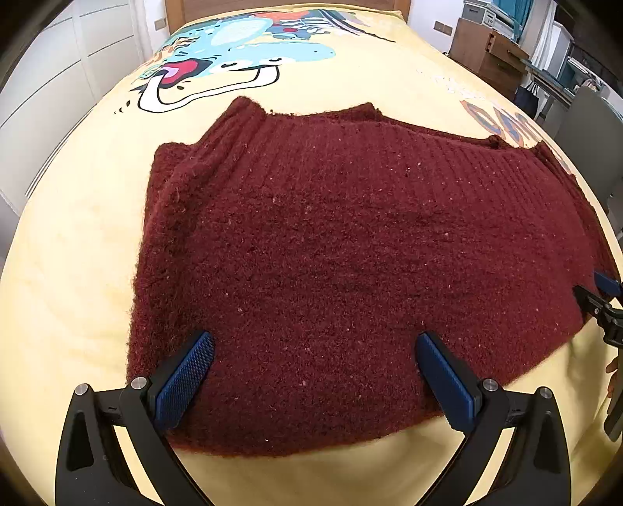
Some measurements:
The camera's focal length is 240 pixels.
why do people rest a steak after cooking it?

Resting lets the juices settle back through the meat, so less runs out when it's cut.

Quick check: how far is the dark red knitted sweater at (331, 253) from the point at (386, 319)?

39 mm

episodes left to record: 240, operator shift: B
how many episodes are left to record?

There are 240 episodes left to record.

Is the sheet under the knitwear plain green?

No, the sheet is pale yellow with colourful printed designs on it.

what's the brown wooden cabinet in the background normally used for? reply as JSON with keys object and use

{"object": "wooden cabinet", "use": "storing things"}

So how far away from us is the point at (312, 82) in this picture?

253 mm

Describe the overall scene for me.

A dark red knitted item is spread out on a pale yellow printed sheet, with black gripper jaws with blue pads at its near edge. Another gripper is partly visible at the right. Behind are a brown wooden cabinet, white panelled doors and some grey furniture.

